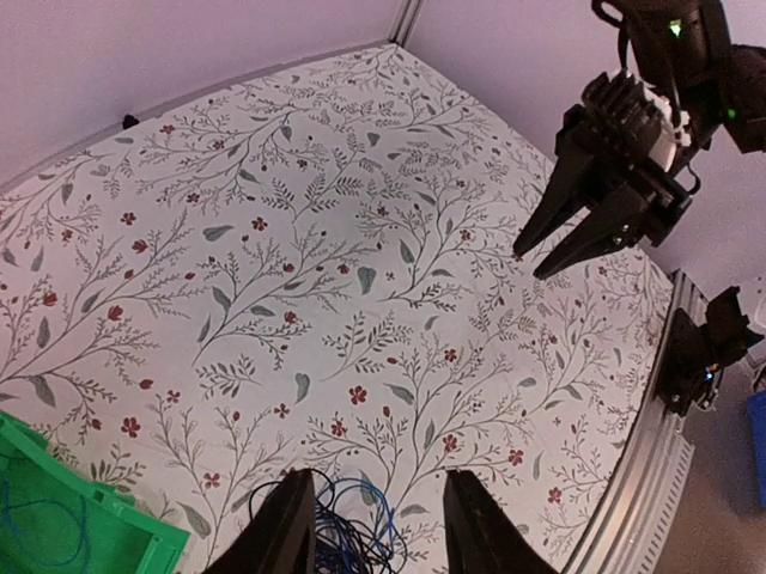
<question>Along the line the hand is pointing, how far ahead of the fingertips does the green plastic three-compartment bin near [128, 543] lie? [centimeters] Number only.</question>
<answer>5.5</answer>
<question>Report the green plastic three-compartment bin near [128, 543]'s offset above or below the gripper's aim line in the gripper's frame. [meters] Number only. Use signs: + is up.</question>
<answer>-0.191</answer>
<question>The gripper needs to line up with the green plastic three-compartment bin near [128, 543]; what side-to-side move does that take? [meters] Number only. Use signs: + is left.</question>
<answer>0.192</answer>
